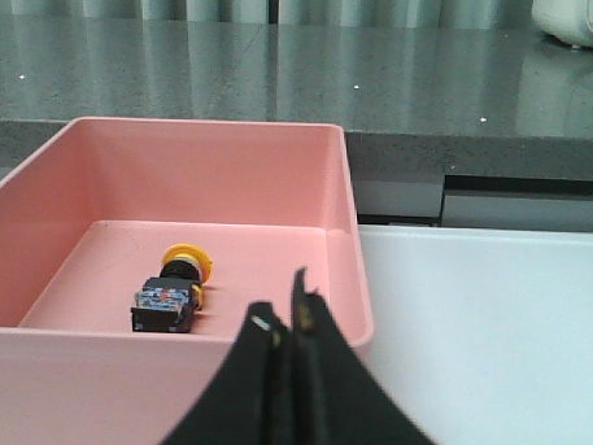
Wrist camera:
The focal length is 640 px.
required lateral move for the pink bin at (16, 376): left
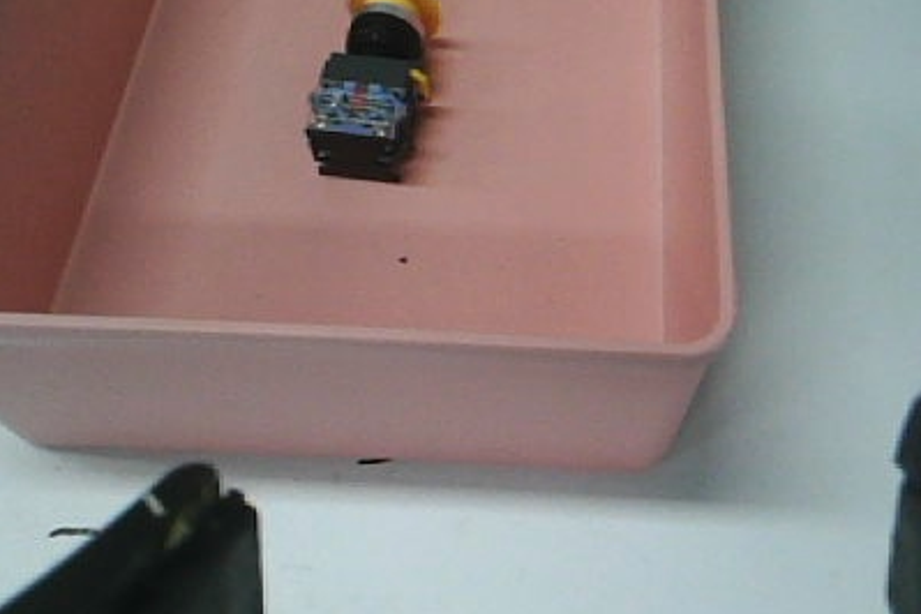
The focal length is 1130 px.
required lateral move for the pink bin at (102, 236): left
